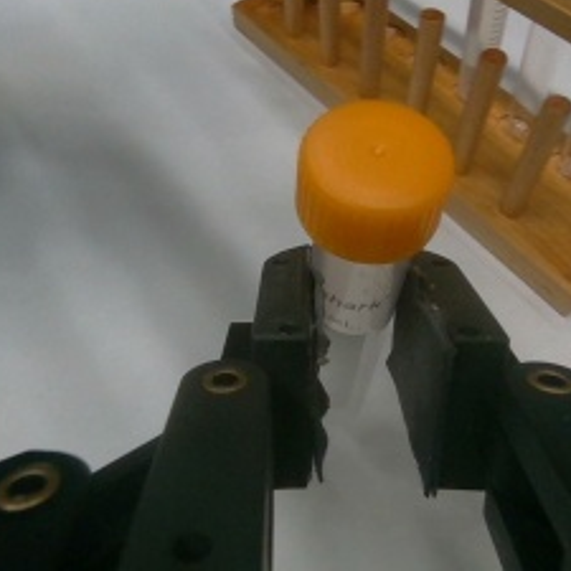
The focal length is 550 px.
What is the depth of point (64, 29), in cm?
32.8
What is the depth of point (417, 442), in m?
0.087
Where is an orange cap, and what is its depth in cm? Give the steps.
Location: (374, 153)
Endpoints: (375, 100), (375, 262)
Size in the image = 262 - 100 = 162 px
Actual size ≈ 1.8 cm
Depth = focal length * actual size / size in the image = 550 * 1.8 / 162 = 6.1 cm
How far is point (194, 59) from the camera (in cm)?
30.9
